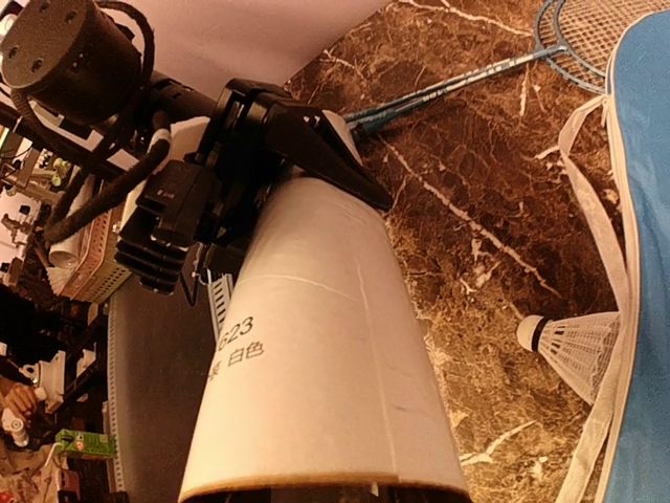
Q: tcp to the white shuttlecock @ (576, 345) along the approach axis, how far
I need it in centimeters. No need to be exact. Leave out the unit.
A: 8
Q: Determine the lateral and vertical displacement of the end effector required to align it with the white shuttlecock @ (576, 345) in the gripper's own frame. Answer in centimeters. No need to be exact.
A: right by 15, down by 4
